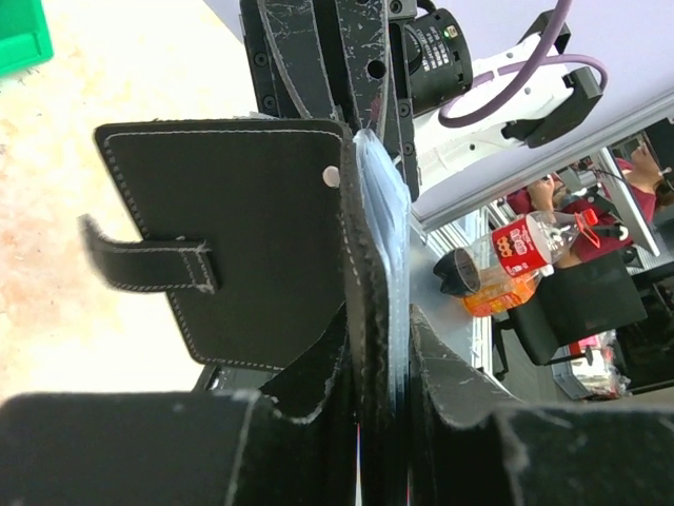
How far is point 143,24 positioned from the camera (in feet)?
2.07

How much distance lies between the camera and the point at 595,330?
8.607ft

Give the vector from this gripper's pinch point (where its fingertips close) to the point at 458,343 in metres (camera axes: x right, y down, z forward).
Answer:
(0.240, 0.169, 0.782)

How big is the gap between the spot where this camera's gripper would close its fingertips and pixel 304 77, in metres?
0.10

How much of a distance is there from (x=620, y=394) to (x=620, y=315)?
5.108ft

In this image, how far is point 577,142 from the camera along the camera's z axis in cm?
82.0

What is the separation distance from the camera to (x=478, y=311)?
100.2cm

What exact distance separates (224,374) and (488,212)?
1112 mm

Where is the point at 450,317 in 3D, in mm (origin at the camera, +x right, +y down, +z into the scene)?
(240, 137, 945)

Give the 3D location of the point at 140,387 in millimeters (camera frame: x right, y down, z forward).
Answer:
(-182, 125, 441)

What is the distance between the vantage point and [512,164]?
0.88 meters

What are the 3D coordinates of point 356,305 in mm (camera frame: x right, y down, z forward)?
(4, 10, 89)

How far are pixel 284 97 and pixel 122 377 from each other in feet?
1.12

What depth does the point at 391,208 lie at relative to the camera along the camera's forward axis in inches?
3.72

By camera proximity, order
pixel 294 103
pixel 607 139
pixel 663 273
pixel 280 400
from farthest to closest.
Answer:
pixel 663 273
pixel 607 139
pixel 294 103
pixel 280 400

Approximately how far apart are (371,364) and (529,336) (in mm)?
2617

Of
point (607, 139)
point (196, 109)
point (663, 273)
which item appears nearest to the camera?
point (196, 109)

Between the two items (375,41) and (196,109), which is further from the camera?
(196,109)

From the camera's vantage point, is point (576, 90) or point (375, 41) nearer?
point (375, 41)

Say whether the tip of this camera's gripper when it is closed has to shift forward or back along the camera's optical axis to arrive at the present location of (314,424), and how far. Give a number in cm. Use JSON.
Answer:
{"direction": "back", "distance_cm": 8.6}

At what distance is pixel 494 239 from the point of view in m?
0.88

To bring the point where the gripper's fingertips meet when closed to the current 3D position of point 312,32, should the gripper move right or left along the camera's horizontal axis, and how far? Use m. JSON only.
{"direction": "left", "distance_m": 0.025}

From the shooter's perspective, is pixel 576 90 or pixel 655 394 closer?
pixel 576 90

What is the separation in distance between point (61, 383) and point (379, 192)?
1.315ft

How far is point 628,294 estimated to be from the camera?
2.57 meters

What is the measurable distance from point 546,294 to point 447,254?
215.6 cm

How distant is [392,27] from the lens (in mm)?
216
